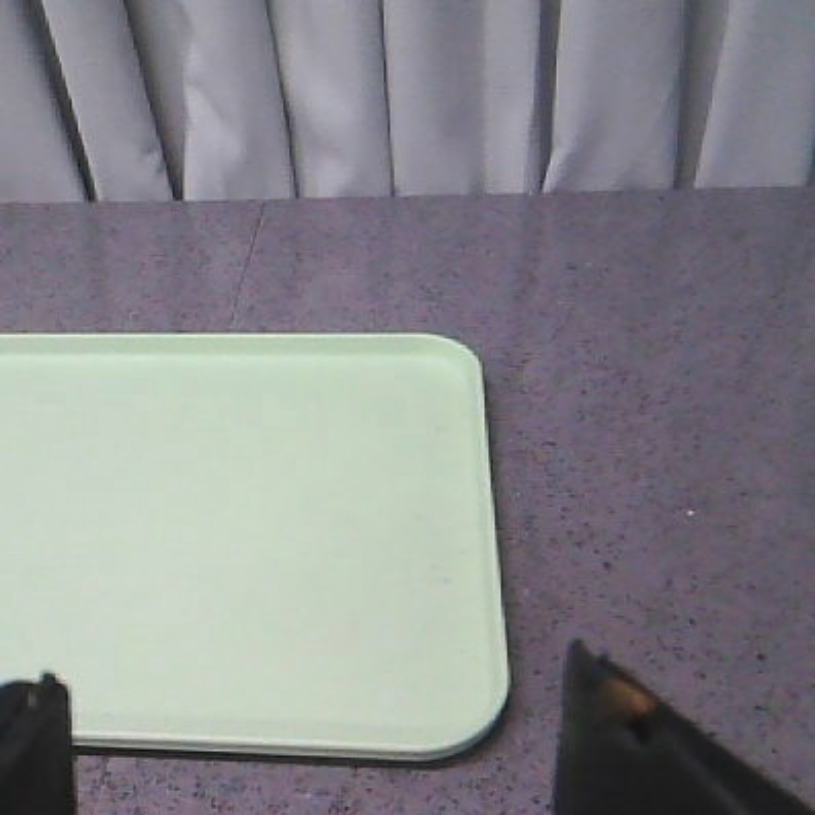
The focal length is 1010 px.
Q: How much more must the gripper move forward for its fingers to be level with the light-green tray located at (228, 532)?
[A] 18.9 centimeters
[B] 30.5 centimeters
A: [B] 30.5 centimeters
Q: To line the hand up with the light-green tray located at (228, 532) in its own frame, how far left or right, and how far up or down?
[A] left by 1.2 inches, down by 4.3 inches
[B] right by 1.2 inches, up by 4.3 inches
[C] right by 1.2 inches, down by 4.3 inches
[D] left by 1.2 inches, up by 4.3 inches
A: [A] left by 1.2 inches, down by 4.3 inches
